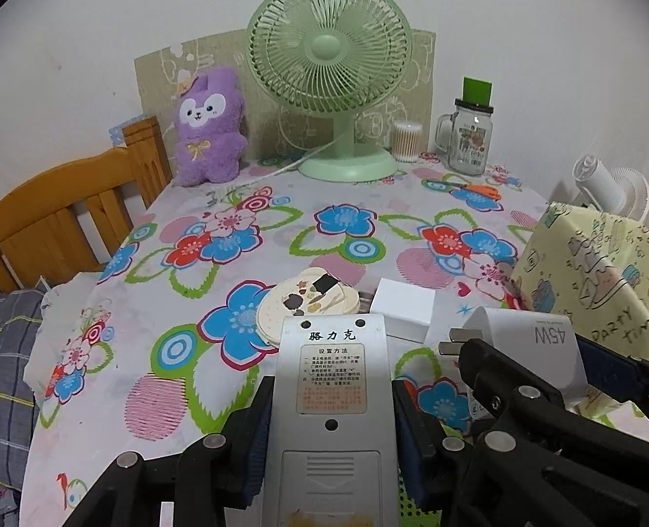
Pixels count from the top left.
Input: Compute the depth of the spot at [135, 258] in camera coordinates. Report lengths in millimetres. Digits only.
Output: 327
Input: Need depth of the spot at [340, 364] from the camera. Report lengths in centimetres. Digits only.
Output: 10.6
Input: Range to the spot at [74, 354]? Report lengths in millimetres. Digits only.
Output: 209
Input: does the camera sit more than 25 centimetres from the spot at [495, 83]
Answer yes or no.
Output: Yes.
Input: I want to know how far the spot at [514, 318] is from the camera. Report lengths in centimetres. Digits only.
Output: 10.7
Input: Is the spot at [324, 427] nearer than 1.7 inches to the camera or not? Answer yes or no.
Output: No.
